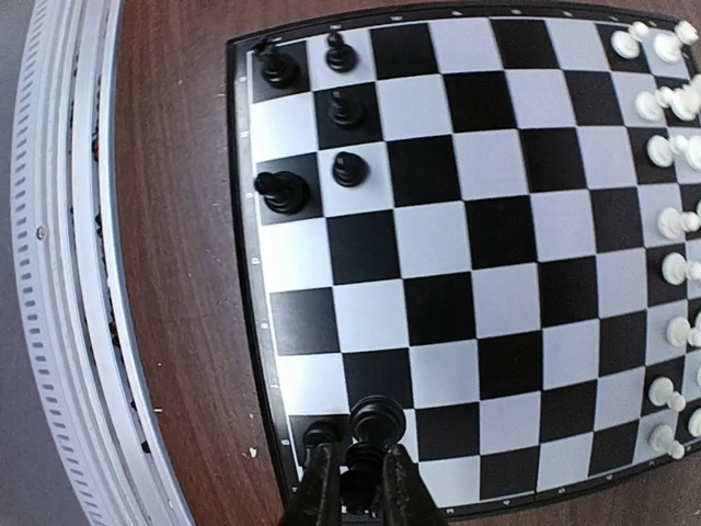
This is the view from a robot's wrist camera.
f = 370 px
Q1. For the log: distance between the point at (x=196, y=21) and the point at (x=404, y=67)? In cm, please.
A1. about 14.5 centimetres

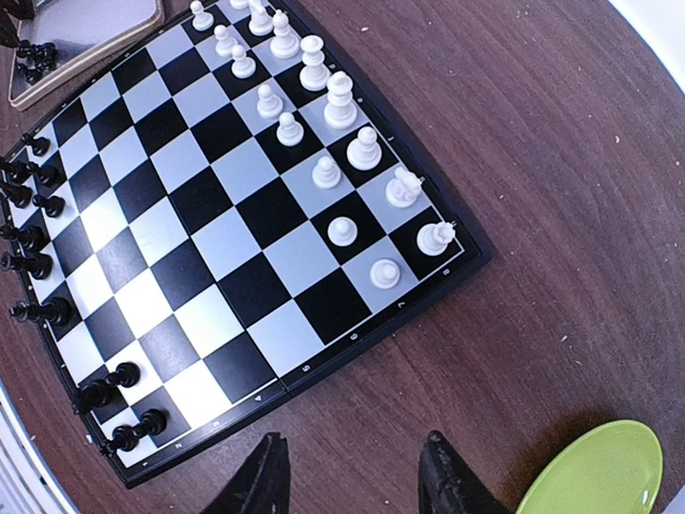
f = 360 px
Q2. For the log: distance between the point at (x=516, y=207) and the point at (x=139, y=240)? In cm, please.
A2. about 24.3 centimetres

